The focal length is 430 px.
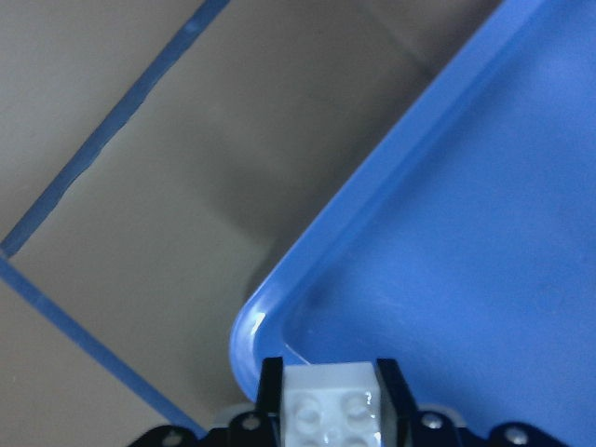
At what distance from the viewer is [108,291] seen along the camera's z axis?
0.244 metres

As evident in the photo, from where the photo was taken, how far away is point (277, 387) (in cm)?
13.4

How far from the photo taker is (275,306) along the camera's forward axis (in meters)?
0.215

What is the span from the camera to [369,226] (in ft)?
0.775

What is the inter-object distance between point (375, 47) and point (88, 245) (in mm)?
192

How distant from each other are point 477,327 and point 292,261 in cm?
11.5

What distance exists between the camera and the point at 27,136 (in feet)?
0.779

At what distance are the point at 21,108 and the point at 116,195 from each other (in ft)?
0.230

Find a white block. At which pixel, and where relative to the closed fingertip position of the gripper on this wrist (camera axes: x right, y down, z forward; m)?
(332, 410), offset (-0.002, 0.003, -0.020)

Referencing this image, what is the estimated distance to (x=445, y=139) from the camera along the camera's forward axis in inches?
9.11

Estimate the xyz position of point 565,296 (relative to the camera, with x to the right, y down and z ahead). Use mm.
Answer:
(146, 41, 239)

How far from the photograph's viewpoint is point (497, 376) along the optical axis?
9.60 inches

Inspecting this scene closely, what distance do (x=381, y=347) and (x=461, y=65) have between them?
156 millimetres

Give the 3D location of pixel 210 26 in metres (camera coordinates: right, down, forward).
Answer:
(-0.049, -0.106, 0.231)

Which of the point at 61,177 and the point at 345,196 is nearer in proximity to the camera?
the point at 345,196

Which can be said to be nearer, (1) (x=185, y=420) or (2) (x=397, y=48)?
(2) (x=397, y=48)

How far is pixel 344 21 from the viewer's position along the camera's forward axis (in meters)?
0.228
